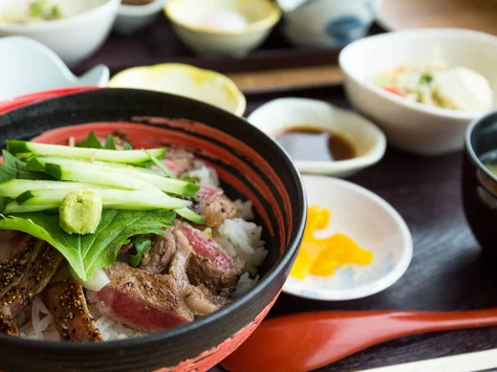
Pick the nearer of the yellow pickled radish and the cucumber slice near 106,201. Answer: The cucumber slice
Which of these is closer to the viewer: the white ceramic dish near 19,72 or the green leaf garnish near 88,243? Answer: The green leaf garnish
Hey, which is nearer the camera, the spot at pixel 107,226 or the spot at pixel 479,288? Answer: The spot at pixel 107,226
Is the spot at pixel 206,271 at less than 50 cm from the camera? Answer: Yes
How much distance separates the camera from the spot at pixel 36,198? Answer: Approximately 33.0 cm
